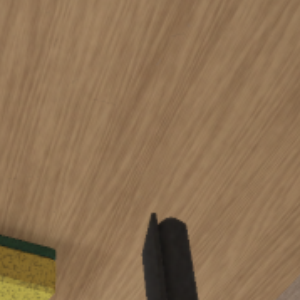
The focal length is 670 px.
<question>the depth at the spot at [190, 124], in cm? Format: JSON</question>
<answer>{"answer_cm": 29.5}</answer>
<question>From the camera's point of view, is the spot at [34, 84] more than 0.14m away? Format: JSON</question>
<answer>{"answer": true}</answer>
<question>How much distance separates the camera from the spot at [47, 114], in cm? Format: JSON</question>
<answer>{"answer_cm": 28.2}</answer>
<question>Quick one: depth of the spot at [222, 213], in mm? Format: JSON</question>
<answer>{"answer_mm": 348}</answer>
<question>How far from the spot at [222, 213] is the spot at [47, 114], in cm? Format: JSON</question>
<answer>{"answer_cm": 11.2}</answer>
